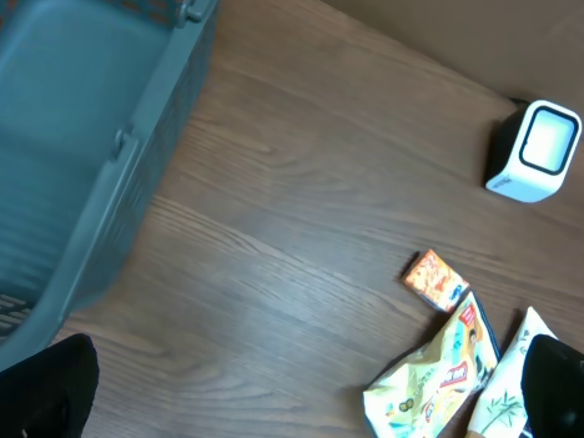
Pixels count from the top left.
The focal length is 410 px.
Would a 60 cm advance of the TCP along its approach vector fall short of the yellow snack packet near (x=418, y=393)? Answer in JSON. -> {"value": false}
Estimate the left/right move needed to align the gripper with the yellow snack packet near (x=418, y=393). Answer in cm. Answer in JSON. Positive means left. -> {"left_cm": -13.6}
